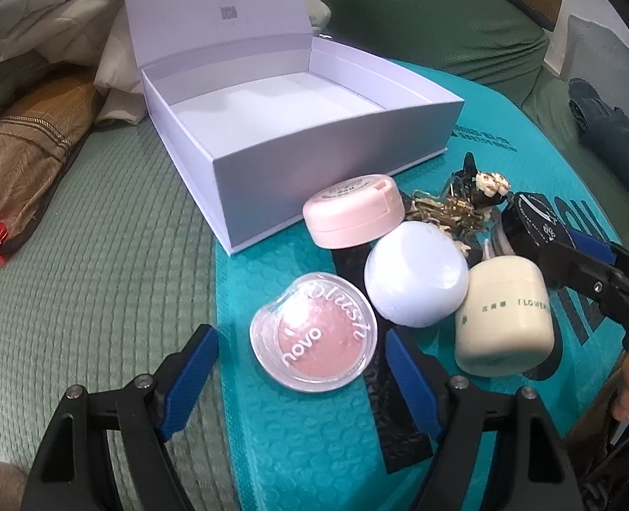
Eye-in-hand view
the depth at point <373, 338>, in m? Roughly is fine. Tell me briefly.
In this image, the depth of point <373, 338> is roughly 0.11 meters.
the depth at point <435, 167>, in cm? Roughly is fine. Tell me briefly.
In this image, the depth of point <435, 167> is roughly 21 centimeters.
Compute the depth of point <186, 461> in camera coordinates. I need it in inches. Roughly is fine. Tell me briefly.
The z-distance from the camera to point <186, 461> is 3 inches.
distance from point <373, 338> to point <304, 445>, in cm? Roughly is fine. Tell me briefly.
The distance from point <373, 338> to point <304, 445> is 6 centimeters.
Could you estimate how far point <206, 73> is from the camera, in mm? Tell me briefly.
From the lens, point <206, 73> is about 224 millimeters away.
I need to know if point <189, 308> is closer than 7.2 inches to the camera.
yep
